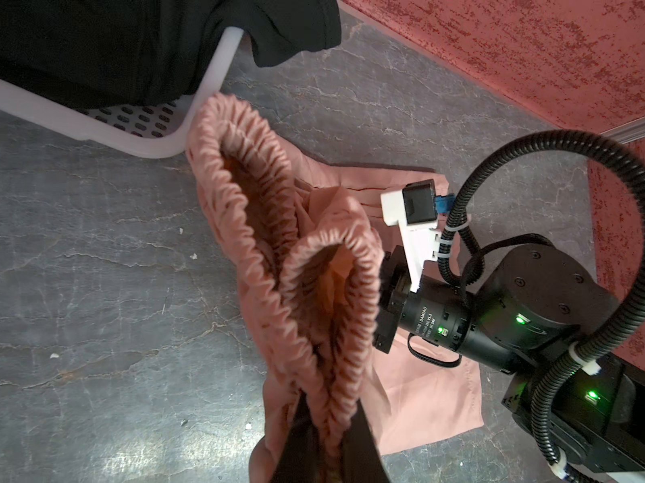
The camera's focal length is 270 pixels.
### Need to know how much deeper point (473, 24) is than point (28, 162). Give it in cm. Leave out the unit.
20.8

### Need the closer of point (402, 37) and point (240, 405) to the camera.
point (240, 405)

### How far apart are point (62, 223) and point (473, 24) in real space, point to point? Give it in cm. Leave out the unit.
64.0

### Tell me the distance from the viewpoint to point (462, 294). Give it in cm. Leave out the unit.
24.2

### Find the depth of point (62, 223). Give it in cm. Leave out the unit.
25.9

